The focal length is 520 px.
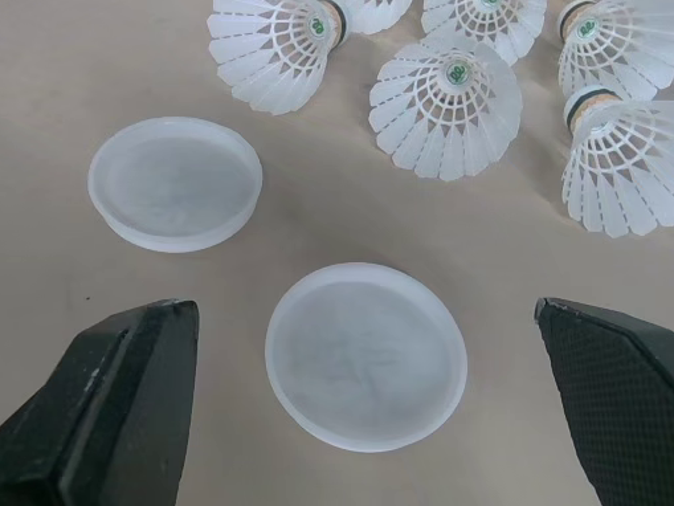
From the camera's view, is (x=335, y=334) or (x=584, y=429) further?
(x=335, y=334)

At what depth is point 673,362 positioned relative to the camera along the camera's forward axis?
6.9 cm

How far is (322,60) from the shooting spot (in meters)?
0.246

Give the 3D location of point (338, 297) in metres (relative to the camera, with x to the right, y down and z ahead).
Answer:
(0.000, 0.017, 0.195)

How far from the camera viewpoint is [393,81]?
0.781ft

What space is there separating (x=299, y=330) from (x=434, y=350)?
0.160ft

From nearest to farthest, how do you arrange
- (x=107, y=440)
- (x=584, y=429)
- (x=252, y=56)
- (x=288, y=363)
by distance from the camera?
(x=107, y=440) → (x=584, y=429) → (x=288, y=363) → (x=252, y=56)

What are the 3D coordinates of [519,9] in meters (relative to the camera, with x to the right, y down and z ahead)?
(0.092, -0.123, 0.269)

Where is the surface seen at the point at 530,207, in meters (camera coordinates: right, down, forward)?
(0.090, -0.021, 0.248)

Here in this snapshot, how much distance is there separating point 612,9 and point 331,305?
0.673 ft

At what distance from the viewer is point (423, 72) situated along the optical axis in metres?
0.234

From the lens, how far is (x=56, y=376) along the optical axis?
0.064 m

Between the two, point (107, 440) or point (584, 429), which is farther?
point (584, 429)

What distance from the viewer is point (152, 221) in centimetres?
20.3

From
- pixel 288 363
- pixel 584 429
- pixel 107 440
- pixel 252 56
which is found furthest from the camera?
pixel 252 56

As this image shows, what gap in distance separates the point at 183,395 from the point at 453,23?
25.5 centimetres

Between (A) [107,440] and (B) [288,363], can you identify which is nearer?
(A) [107,440]

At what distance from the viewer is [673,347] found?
72 millimetres

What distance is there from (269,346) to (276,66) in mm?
136

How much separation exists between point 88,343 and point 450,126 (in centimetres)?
19.8

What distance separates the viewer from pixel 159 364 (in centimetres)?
7.4

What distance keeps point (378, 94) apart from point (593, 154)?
0.322ft

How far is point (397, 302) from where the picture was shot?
0.639 ft
